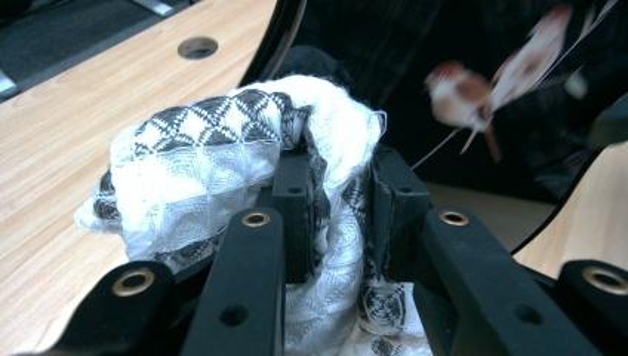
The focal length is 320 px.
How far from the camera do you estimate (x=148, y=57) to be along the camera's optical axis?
1.265 ft

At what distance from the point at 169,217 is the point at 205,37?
0.394 metres

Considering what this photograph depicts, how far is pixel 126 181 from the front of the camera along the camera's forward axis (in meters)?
0.081

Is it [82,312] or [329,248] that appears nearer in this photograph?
[82,312]

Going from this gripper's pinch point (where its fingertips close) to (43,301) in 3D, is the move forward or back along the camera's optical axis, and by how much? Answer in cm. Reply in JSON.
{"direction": "forward", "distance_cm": 11.4}

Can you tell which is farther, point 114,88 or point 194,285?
point 114,88

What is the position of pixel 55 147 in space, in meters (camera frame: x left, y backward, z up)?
(0.244, -0.301, 0.029)

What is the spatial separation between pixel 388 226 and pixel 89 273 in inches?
9.67

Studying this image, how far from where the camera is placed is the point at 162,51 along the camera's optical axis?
39.3 cm

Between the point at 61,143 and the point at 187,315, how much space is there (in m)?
0.330

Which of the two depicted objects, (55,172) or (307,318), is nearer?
(307,318)

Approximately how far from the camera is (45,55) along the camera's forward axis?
142.8 centimetres

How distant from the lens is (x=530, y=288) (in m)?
0.054

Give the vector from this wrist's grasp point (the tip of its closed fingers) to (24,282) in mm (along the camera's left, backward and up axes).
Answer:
(212, -121, -79)

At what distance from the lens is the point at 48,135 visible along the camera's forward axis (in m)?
0.309

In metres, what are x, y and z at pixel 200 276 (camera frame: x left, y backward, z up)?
(0.024, -0.068, -0.021)

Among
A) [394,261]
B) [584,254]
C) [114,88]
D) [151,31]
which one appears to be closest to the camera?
[394,261]

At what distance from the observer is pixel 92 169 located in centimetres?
28.7

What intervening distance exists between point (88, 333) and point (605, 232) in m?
0.348

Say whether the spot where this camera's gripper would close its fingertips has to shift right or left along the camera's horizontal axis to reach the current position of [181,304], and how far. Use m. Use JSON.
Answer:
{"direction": "left", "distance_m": 0.031}

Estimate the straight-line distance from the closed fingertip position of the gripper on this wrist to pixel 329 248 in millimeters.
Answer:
33

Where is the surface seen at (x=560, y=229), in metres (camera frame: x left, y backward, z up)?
(-0.204, -0.263, -0.042)

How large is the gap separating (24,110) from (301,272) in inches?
15.59

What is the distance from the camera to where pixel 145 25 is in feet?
5.158

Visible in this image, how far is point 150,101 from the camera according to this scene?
0.340 metres

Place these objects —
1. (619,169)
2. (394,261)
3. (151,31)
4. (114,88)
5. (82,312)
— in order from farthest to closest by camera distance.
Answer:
(151,31)
(114,88)
(619,169)
(394,261)
(82,312)

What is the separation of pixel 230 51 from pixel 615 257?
429 millimetres
